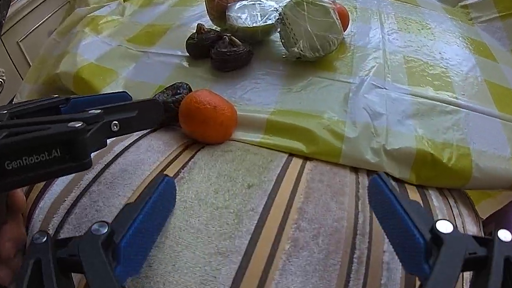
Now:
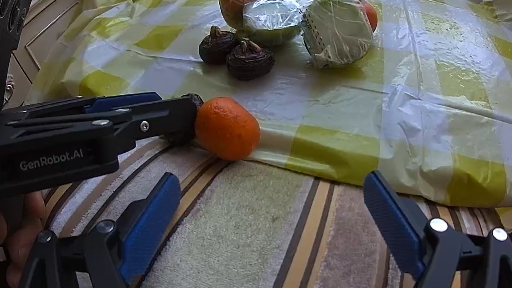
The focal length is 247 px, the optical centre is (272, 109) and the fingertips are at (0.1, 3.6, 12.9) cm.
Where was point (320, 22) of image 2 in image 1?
[294, 20]
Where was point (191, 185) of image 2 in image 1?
[176, 158]
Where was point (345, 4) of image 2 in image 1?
[318, 4]
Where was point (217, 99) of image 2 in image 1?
[198, 92]
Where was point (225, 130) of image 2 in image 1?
[205, 118]
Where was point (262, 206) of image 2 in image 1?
[239, 175]
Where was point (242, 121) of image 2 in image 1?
[221, 110]
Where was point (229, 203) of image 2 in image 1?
[209, 172]
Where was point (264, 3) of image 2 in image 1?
[246, 4]
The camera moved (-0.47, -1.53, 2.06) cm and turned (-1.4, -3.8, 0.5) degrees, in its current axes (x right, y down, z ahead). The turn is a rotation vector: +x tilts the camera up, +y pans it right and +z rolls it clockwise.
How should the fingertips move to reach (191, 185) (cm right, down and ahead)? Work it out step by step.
Match in image 1: (176, 158)
Lens distortion: small
Corrected for the turn = (176, 158) rotated by (1.4, 3.8, -0.5) degrees = (195, 151)
Parallax in y = 151 − 185 = -34 px
Pixels from centre = 151 − 109 = 42 px
Depth = (focal length × move down − pixels from centre × move ahead) ÷ parallax = (247 × (-1.53) − 42 × 2.06) ÷ (-34) = (-377.91 − 86.52) ÷ (-34) = -464.43 ÷ (-34) = 13.7 cm
Right of the camera ≈ -4.8 cm
Down from the camera ≈ 4.6 cm
Offset = (right, down, depth) − fingertips = (-4.8, 4.6, 13.7) − (0.1, 3.6, 12.9) = (-4.9, 1.0, 0.8) cm
Between the fingers? maybe
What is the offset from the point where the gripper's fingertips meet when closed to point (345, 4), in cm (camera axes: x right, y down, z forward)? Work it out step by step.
Match in image 1: (318, 4)
Lens distortion: too large to triangulate
Depth ≈ 18.7 cm
Right of the camera ≈ 6.1 cm
Down from the camera ≈ -8.7 cm
Offset = (right, down, depth) − fingertips = (6.1, -8.7, 18.7) − (0.1, 3.6, 12.9) = (6.0, -12.3, 5.8) cm
Between the fingers? no
